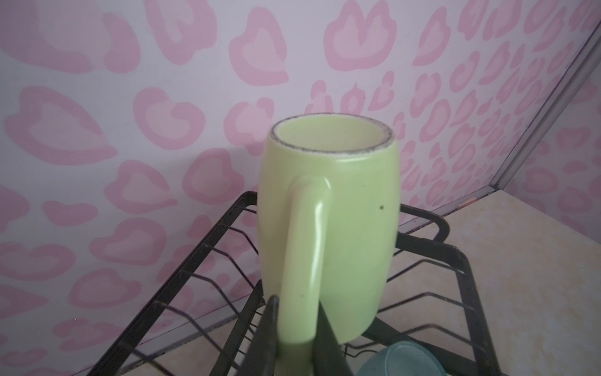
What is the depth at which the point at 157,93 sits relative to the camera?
188mm

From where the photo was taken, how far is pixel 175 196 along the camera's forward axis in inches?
9.60

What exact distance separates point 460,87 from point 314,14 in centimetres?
30.7

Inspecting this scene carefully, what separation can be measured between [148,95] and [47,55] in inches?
2.40

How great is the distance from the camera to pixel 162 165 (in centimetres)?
22.1

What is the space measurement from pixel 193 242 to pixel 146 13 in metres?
0.236

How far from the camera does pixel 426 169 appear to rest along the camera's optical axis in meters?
0.455

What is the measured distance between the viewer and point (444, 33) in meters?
0.289

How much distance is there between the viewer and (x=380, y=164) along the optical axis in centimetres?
8.1

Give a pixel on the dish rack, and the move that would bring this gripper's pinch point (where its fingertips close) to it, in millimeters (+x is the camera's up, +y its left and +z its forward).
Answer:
(471, 293), offset (-18, -125, 51)

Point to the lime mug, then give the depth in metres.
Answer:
(351,228), 0.083 metres

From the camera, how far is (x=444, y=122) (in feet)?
1.290

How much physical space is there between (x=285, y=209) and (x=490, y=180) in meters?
0.837

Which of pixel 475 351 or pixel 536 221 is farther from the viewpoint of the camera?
pixel 536 221

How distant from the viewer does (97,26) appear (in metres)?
0.152

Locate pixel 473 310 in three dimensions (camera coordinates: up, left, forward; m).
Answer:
(-0.075, -0.120, 0.138)

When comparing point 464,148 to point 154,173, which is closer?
point 154,173

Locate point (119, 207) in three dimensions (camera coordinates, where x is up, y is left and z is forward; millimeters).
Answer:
(-19, 184, 223)

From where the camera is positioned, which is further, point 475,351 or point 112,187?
point 112,187
